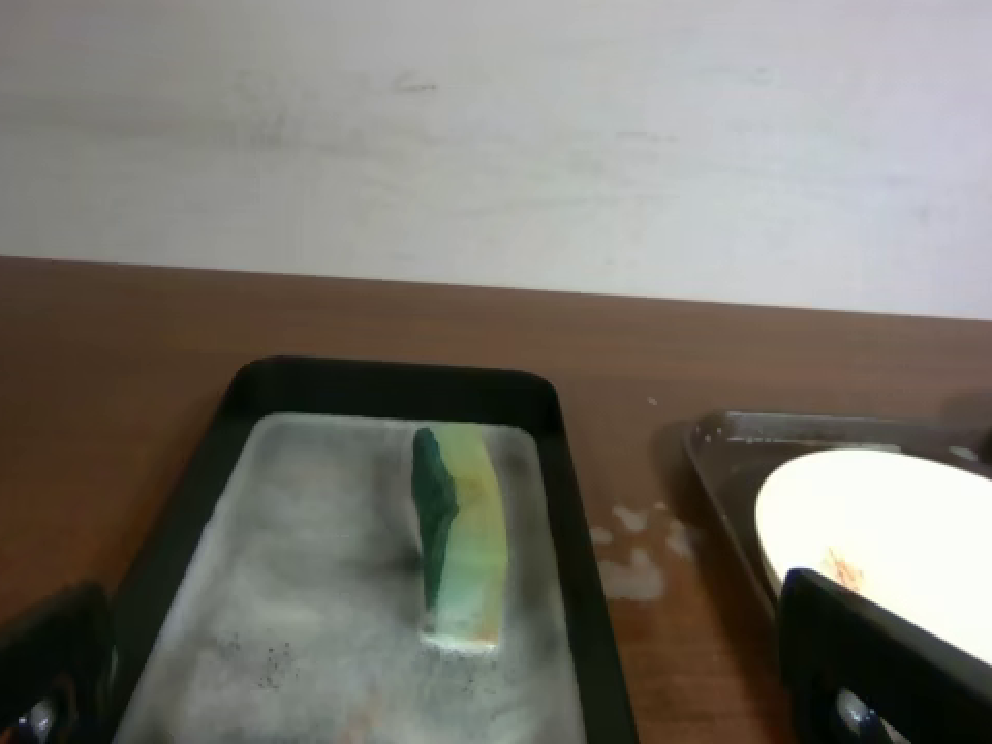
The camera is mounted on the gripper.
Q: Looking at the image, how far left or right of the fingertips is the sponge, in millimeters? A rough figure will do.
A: right 3 mm
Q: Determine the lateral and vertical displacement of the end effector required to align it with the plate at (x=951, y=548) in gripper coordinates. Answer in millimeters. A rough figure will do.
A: right 263 mm / down 164 mm
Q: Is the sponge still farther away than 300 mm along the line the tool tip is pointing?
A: no
